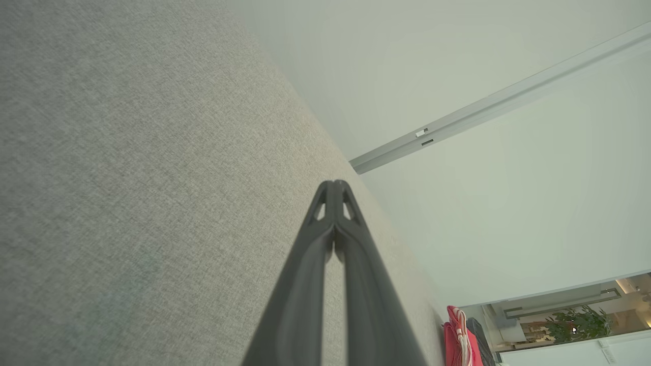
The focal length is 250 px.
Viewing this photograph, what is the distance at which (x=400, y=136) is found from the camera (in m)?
0.741

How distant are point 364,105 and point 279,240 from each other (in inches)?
22.04

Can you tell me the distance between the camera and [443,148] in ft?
2.458

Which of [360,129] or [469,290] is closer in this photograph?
[360,129]

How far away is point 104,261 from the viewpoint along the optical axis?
4.81 inches

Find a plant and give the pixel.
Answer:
(579, 323)

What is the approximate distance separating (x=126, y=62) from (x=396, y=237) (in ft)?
1.599

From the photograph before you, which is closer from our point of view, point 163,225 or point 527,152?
point 163,225

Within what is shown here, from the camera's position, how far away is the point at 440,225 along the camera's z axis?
36.76 inches

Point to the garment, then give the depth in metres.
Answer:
(457, 340), 0.456 metres

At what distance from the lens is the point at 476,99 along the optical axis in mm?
646

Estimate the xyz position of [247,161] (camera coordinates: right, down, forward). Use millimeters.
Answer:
(-71, -12, 228)

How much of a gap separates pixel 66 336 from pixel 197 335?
6.2cm

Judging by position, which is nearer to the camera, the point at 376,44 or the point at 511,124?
the point at 376,44

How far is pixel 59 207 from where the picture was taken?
115mm

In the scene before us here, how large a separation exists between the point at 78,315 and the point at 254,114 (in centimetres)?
20.8

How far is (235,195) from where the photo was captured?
202 millimetres

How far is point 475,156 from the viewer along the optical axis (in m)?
0.750

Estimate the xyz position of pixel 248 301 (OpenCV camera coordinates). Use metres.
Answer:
(-0.055, 0.091, 0.178)
